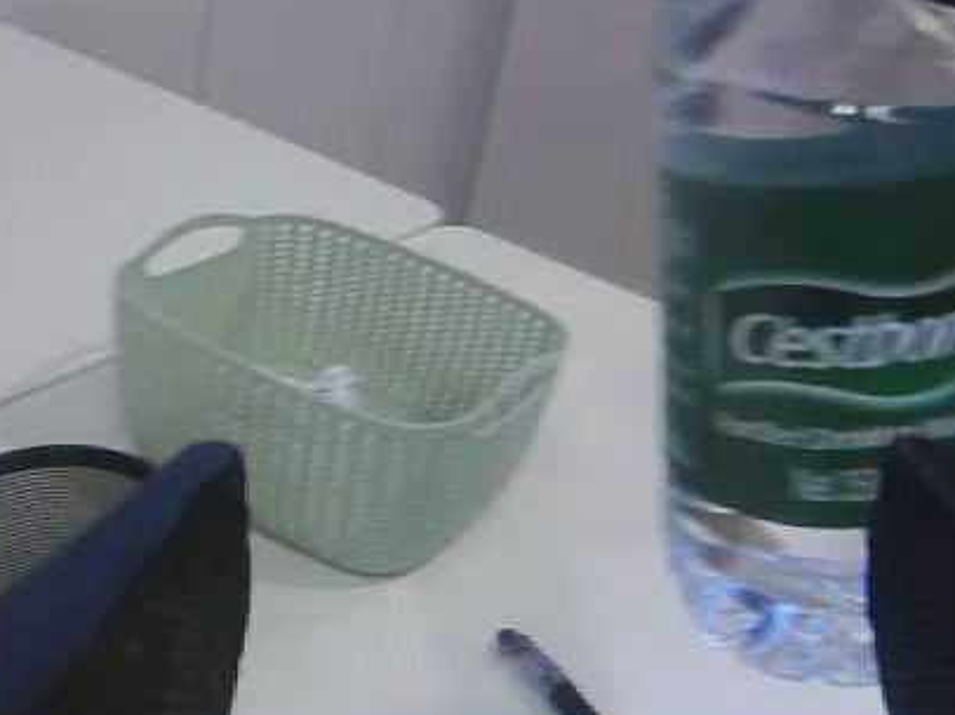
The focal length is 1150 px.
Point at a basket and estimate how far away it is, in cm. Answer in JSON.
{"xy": [379, 384], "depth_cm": 66.8}
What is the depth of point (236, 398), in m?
0.515
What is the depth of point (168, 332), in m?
0.530
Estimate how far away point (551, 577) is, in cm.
55.8
